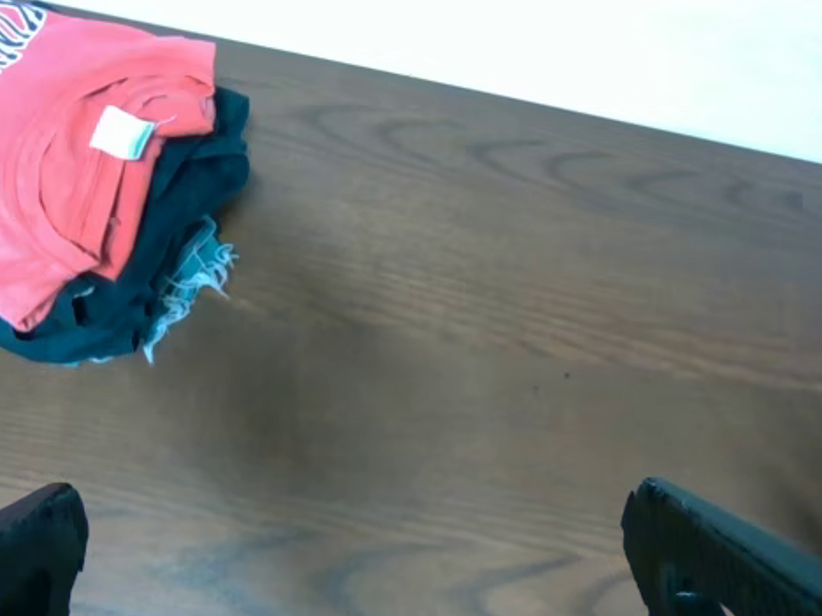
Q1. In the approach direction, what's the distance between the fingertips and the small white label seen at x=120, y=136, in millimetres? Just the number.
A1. 338

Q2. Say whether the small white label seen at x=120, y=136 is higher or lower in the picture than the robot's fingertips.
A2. higher

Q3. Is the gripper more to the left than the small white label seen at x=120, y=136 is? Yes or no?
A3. no

